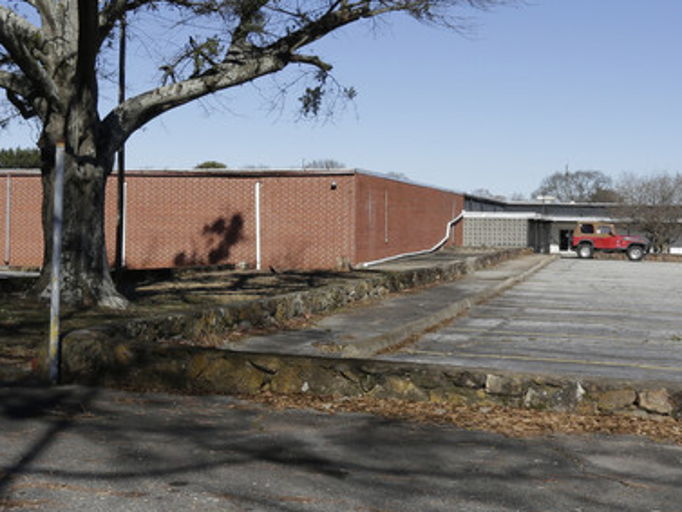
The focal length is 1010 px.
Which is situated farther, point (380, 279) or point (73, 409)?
point (380, 279)

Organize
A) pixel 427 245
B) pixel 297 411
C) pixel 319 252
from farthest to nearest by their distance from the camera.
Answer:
pixel 427 245
pixel 319 252
pixel 297 411

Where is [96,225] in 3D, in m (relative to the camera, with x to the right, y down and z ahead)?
(-3.81, -0.48, 15.60)

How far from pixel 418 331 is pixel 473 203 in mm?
49127

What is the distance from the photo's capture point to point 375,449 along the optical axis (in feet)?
23.1

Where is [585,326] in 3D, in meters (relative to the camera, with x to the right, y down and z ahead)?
(3.89, 1.11, 16.39)

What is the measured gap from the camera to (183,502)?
5.62m

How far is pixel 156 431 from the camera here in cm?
738

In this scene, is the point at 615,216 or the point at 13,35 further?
the point at 615,216

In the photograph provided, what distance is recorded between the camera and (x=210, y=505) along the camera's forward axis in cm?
556

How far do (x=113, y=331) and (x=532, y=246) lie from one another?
58.7 m

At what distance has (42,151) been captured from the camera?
16.1 meters

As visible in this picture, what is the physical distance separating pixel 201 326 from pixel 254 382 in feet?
11.4

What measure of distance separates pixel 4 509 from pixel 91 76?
10852 mm

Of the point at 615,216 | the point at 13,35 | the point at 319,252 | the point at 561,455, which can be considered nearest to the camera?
the point at 561,455

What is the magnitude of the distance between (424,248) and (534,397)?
34.7 metres

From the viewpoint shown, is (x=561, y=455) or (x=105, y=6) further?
(x=105, y=6)

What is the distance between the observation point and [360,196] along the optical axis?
30.9 m

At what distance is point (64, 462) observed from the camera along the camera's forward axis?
6410 mm

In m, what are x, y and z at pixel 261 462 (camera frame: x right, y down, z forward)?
(-0.51, 1.30, 6.54)

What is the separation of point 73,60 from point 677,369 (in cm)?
958

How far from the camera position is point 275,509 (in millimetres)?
5521

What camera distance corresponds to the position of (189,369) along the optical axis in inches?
355
